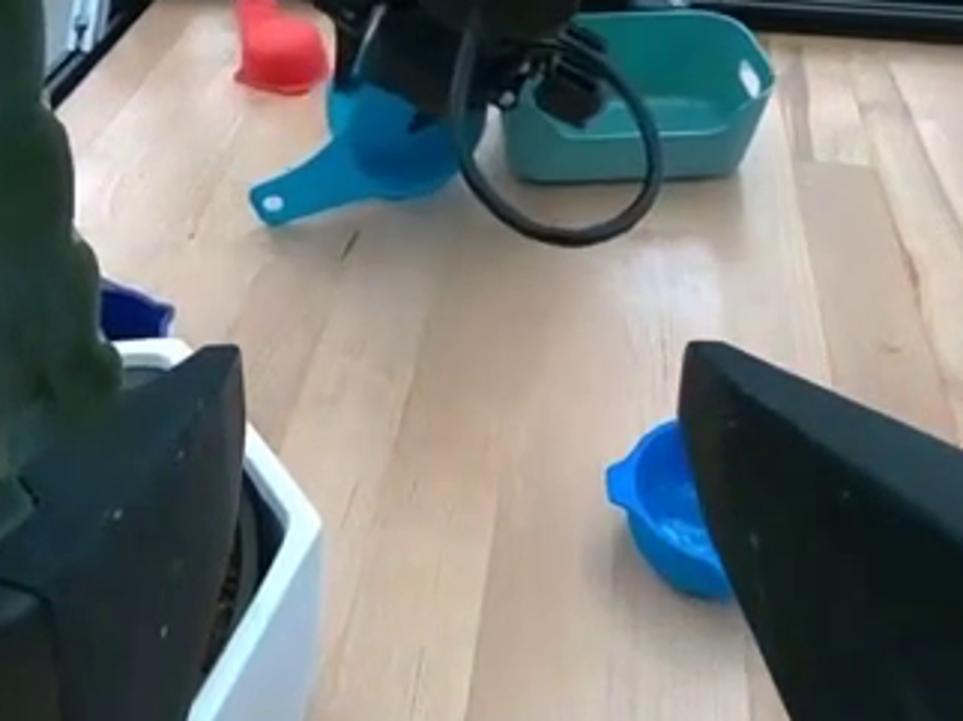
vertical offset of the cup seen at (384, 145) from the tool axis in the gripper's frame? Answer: 8.7cm down
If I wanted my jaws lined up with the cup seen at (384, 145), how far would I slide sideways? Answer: 1.0cm to the left
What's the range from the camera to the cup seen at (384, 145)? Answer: about 51.4cm
